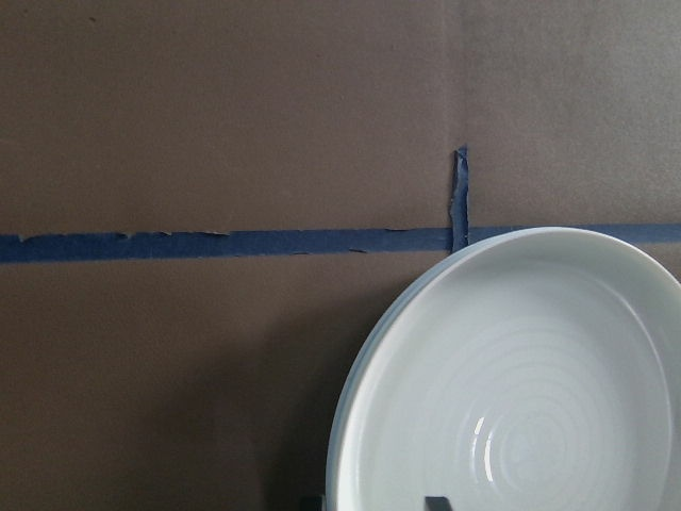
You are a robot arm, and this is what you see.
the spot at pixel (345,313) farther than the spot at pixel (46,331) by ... 1.2 in
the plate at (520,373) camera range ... 8.3 in
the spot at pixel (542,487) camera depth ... 8.4 in
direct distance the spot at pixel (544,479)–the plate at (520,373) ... 1.9 in
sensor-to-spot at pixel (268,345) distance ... 7.7 in
